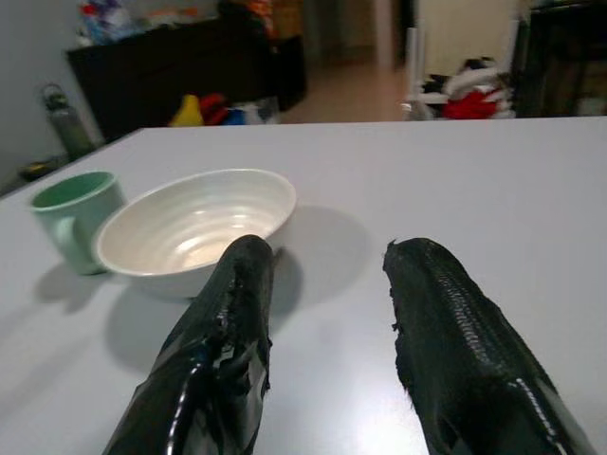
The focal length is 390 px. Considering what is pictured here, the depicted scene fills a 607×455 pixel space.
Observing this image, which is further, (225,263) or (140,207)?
(140,207)

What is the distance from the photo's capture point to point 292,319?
0.866 ft

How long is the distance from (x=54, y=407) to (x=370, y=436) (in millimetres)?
195

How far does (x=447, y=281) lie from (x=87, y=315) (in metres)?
0.315

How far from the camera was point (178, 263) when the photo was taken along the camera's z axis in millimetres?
329

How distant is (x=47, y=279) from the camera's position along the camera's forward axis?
363 millimetres

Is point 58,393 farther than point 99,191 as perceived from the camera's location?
No

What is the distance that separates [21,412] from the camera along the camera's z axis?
241 millimetres

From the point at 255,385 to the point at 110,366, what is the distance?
235mm

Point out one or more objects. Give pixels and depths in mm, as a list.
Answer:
- white bowl (194, 228): 348 mm

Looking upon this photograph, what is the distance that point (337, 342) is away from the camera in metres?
0.240

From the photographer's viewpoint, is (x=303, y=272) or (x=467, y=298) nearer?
(x=467, y=298)

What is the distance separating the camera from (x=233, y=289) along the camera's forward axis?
0.073 m

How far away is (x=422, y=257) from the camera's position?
0.270 ft

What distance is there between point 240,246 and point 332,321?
17.8cm

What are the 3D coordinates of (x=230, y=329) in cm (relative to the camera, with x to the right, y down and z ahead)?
(-1.2, 1.8, 6.5)

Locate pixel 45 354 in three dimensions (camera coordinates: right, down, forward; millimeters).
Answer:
(-188, 95, 281)

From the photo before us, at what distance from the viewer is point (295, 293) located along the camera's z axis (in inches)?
11.23
